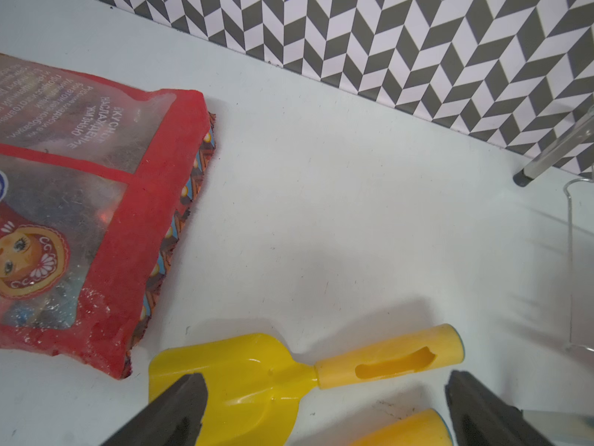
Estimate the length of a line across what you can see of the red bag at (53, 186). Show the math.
True size ~ 21.4 cm
Edges: (19, 349), (78, 72)
Size in the image = sqrt((78 - 19)**2 + (349 - 72)**2) = 283 px
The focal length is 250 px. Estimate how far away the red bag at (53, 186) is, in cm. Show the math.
Distance from the camera = focal length * true size / size in the image = 250 * 21.4 / 283 = 18.9 cm
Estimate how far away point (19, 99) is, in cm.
19.5
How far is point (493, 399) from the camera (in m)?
0.077
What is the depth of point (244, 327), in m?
0.191
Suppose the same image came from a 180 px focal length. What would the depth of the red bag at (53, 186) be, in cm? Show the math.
Distance from the camera = focal length * true size / size in the image = 180 * 21.4 / 283 = 13.6 cm
